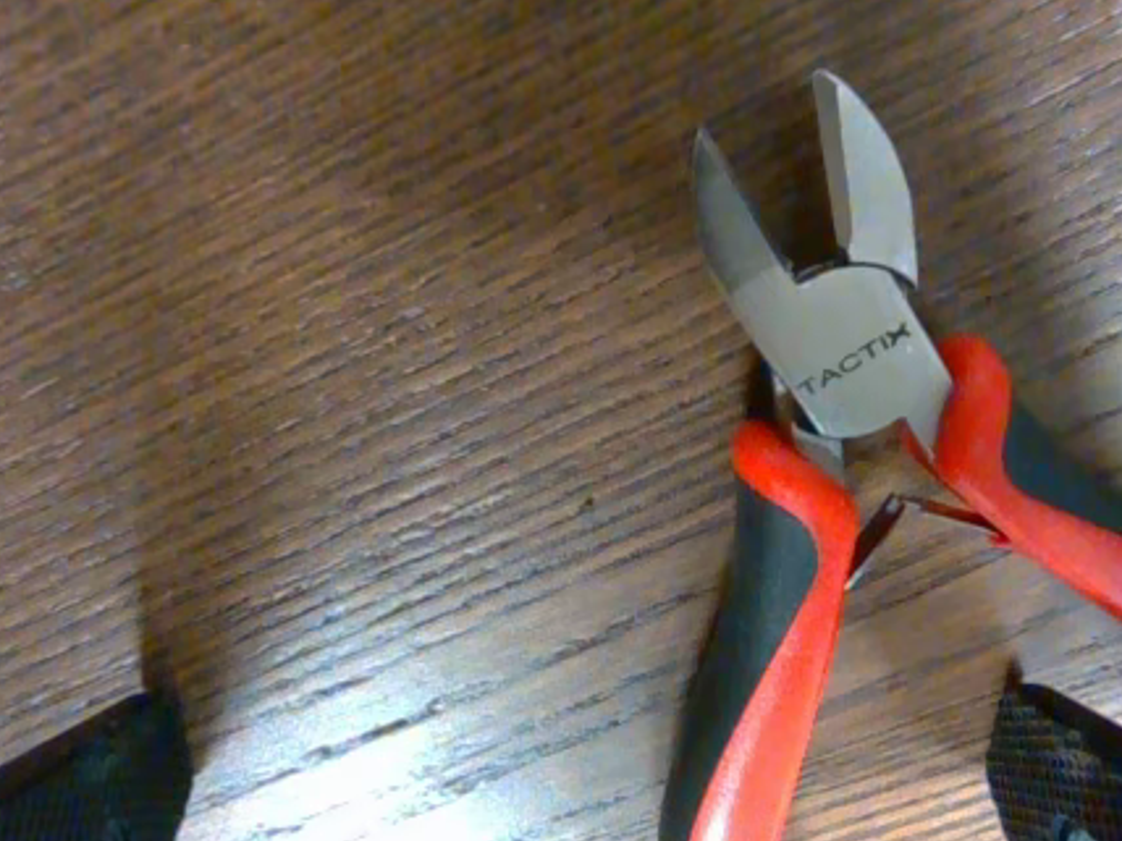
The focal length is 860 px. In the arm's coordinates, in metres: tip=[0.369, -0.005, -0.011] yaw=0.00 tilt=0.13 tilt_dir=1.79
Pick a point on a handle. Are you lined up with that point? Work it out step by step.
Handle: pixel (758, 685)
Spot straight below the gripper: (588, 725)
Offset right in the image ≈ 0.017 m
Offset up in the image ≈ 0.013 m
Image right, in the arm's axes = (cos(yaw), sin(yaw)) = (cos(0.00), sin(0.00)) = (1.000, 0.000)
Image up, in the arm's axes = (-sin(yaw), cos(yaw)) = (0.000, 1.000)
Move = offset right · image right + offset up · image up = 0.017 · (1.000, 0.000) + 0.013 · (0.000, 1.000) = (0.017, 0.013) m
Target = tip + move = (0.369, -0.005) + (0.017, 0.013) = (0.386, 0.008) m
Length of the move = √(0.017² + 0.013²) = 0.021 m
Lined up (within 0.02 m)? 0.021 ≥ 0.02, so no
